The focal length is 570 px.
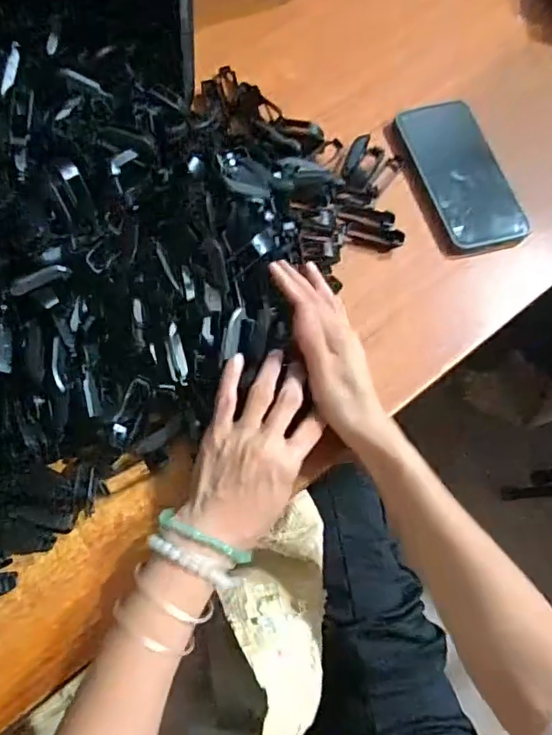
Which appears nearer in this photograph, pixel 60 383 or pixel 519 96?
pixel 60 383

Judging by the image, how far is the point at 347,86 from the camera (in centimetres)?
63.1

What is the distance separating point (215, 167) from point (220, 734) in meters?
0.457

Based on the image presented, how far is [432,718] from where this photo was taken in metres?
0.490

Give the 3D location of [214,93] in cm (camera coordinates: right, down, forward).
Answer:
(-6.5, -27.4, 58.7)

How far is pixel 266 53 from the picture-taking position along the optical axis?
0.620m

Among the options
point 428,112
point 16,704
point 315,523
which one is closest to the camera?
point 16,704

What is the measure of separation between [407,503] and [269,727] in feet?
0.591

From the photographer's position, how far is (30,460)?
39.0 cm

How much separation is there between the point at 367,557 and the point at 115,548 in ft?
0.803

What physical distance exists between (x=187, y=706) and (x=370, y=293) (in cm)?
38.3

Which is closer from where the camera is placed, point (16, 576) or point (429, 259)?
point (16, 576)

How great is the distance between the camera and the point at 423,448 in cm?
117.0

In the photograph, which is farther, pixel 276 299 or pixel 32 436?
pixel 276 299

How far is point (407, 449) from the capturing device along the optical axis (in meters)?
0.417

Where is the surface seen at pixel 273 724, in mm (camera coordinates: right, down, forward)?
(-3, 245, 380)

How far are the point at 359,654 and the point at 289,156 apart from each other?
0.457 m

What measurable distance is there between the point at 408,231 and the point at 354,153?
9.5 cm

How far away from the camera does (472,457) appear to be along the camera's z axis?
1105 mm

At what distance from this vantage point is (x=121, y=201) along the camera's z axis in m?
0.431

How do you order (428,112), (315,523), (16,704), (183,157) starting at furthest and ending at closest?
(428,112)
(315,523)
(183,157)
(16,704)

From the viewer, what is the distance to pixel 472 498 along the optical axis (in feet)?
3.703

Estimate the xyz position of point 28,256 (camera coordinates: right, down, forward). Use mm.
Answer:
(-187, -83, 414)
